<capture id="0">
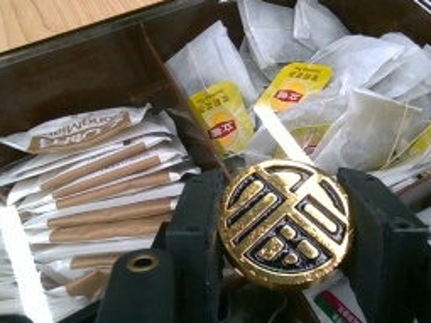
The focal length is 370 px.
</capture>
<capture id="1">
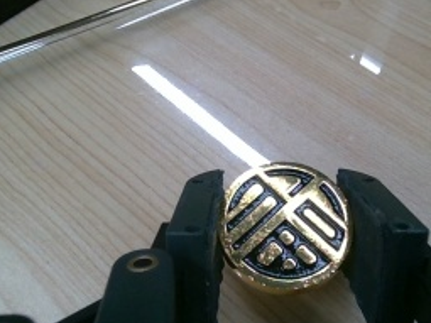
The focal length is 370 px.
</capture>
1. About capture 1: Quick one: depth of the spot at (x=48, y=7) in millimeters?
187
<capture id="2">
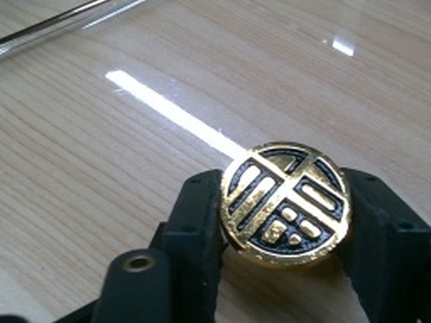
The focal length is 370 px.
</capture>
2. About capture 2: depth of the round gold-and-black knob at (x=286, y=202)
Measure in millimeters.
79
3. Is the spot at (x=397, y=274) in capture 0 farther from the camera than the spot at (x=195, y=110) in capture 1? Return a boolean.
False
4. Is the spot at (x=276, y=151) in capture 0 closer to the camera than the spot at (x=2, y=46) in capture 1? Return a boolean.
True
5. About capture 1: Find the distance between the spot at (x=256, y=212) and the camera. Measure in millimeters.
77
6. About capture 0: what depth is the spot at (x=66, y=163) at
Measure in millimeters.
155
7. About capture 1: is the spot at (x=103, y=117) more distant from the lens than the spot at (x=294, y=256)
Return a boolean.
True
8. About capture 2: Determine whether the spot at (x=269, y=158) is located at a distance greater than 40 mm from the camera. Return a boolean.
True
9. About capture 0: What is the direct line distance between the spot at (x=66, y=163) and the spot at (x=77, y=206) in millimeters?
24
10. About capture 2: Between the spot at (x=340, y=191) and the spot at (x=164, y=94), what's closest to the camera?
spot at (x=340, y=191)
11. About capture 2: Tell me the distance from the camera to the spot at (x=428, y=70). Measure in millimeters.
139
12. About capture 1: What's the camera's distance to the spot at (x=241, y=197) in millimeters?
79
